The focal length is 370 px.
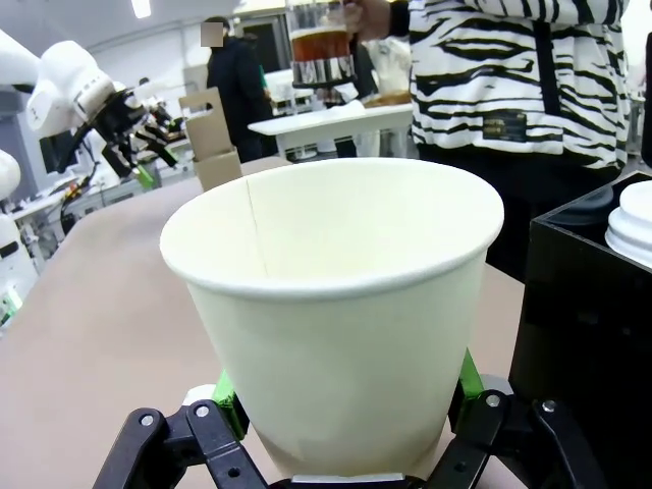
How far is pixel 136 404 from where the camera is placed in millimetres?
253

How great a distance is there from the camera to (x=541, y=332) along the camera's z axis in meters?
0.127

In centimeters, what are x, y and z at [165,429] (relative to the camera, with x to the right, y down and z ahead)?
(-4.6, 5.1, 9.1)

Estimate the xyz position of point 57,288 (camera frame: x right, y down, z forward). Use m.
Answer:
(-0.433, 0.058, 0.484)

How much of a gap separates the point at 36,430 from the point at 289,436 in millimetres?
299

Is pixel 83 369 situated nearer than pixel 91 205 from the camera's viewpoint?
Yes

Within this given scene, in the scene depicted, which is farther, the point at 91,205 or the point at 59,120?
the point at 91,205

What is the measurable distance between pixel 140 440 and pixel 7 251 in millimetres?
888

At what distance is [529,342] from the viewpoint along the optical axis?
13.5 cm

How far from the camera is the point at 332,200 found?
14.0cm

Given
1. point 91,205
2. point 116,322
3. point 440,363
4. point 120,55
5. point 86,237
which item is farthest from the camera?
point 120,55

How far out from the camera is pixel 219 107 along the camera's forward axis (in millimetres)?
701

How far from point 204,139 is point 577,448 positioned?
78.3cm

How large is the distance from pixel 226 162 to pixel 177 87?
6.019 meters

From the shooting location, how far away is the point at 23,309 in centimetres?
44.2

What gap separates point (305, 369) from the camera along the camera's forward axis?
7.1 centimetres

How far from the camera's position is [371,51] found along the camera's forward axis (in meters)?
3.134

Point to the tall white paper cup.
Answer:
(336,307)
